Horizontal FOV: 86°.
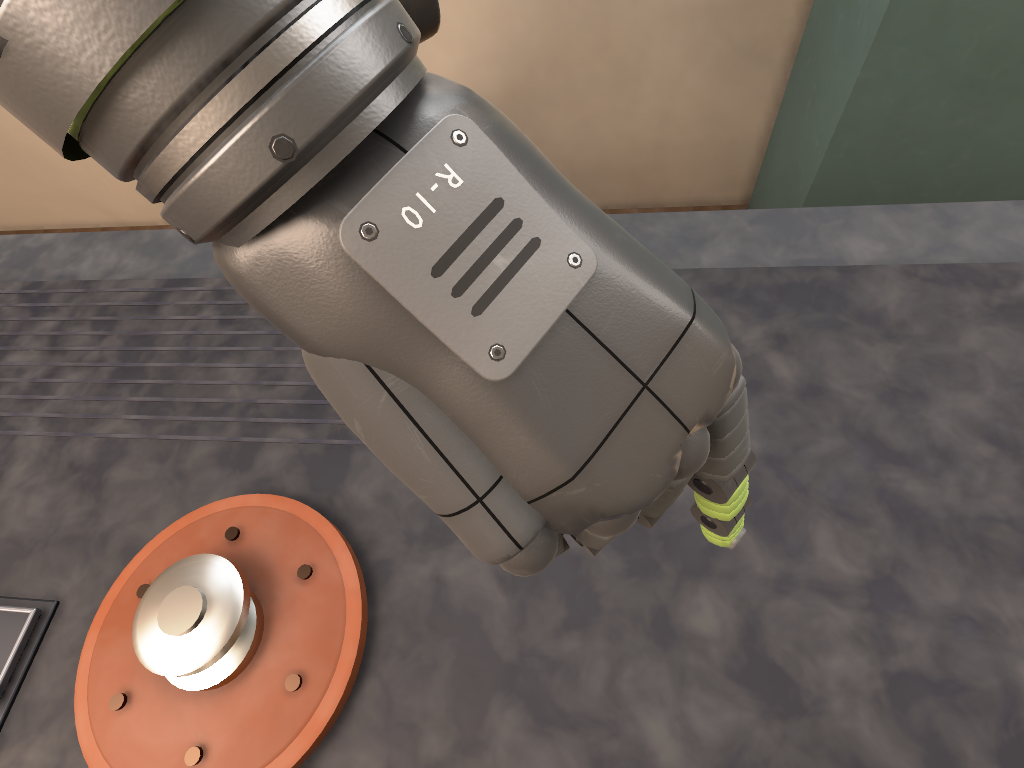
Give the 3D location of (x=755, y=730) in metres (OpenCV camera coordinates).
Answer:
(0.171, 0.243, 0.384)

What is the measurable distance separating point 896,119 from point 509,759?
123.5cm

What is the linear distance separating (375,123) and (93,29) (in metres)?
0.037

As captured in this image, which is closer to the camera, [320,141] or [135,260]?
[320,141]

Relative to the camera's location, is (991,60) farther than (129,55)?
Yes

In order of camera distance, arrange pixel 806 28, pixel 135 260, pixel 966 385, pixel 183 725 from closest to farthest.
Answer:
pixel 183 725 → pixel 966 385 → pixel 135 260 → pixel 806 28

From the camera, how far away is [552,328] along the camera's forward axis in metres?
0.106

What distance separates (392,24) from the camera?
0.293 ft

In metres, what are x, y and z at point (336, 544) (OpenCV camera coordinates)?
(-0.152, 0.139, 0.473)

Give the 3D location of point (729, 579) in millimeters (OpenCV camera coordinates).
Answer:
(173, 156, 435)

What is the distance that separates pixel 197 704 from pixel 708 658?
1.284 ft

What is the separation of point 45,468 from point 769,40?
1.569m

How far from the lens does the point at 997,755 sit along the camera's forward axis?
0.362 meters

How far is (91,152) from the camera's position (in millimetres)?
88

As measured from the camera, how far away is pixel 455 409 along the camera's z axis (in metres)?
0.107

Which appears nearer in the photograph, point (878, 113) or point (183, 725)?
point (183, 725)

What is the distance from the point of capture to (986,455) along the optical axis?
45.9 centimetres

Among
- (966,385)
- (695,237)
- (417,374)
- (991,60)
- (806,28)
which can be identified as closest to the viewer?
(417,374)

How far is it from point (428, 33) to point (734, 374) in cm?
85.9

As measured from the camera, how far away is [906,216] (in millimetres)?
610

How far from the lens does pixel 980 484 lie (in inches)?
17.62

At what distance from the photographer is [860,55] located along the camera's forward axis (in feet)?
3.142

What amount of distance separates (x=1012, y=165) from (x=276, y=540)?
1470 millimetres
